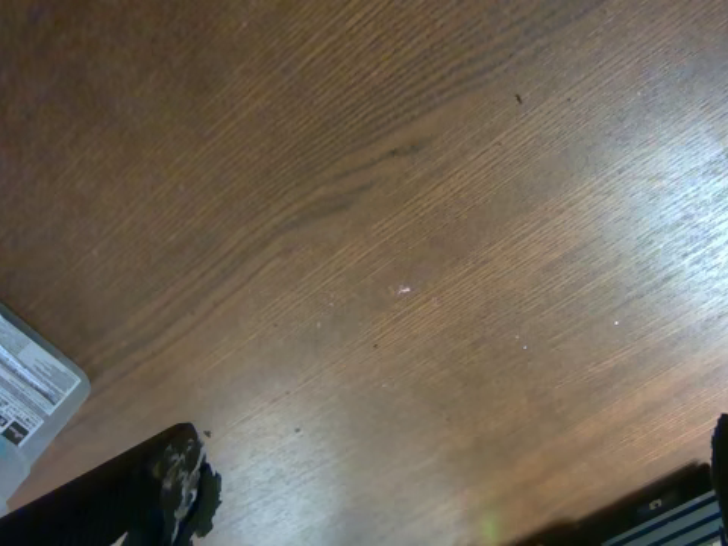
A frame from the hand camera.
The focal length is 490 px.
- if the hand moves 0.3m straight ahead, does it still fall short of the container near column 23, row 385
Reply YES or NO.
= NO
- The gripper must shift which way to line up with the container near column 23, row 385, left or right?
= left
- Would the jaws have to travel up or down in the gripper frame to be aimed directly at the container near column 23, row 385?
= down
